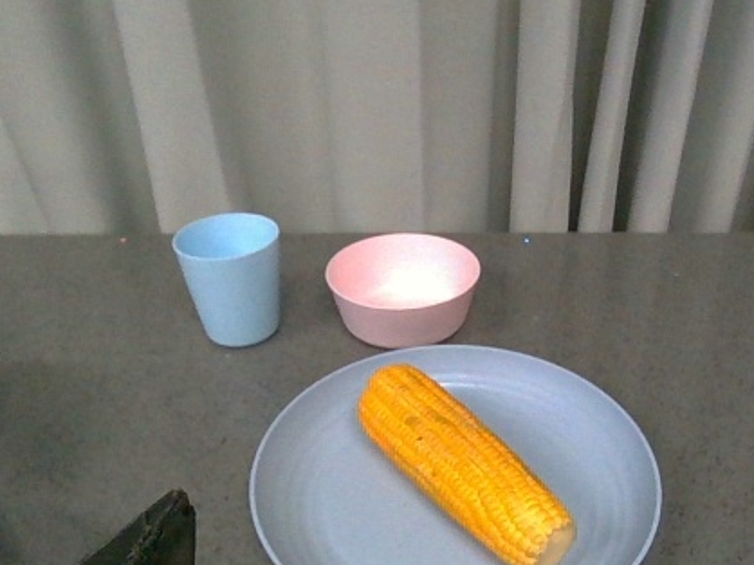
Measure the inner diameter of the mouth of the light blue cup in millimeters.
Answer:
71
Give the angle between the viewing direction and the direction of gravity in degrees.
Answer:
62
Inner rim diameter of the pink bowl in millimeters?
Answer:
109
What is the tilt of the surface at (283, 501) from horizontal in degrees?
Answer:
38
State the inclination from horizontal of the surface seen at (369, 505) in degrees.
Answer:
2
